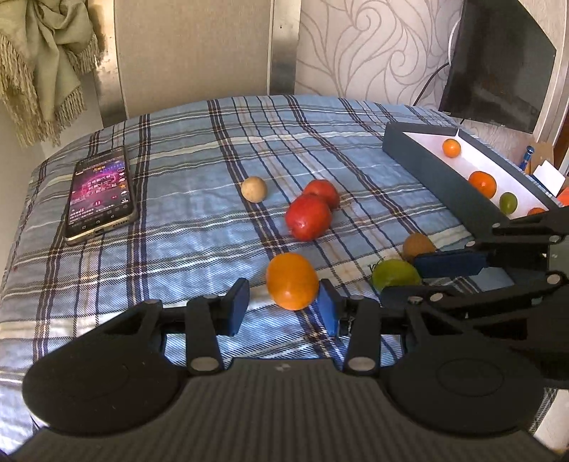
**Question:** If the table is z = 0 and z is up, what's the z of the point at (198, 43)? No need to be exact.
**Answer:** ~11 centimeters

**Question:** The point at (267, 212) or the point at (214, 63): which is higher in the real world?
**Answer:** The point at (214, 63)

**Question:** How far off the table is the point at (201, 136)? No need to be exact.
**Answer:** ~0 centimeters

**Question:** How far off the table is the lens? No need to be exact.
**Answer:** ~15 centimeters

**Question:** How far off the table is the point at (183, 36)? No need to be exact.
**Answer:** ~13 centimeters

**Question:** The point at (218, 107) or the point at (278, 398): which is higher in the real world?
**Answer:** The point at (278, 398)

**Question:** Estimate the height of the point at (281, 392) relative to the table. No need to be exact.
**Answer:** ~9 centimeters

